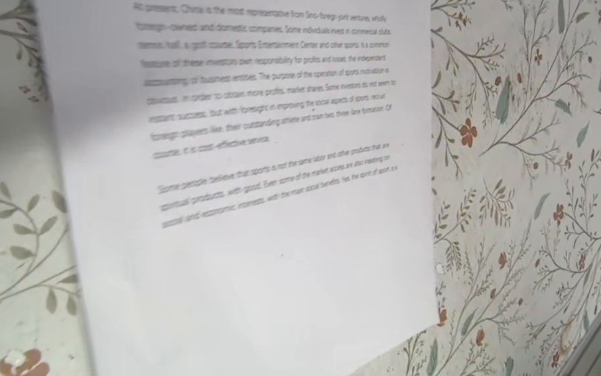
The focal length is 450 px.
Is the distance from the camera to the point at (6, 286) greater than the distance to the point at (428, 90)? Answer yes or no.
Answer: no
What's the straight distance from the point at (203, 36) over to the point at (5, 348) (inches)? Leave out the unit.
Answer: 5.0
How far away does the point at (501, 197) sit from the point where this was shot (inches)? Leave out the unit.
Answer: 13.4
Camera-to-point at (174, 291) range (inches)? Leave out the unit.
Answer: 7.1
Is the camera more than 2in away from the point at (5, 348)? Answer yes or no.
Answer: yes
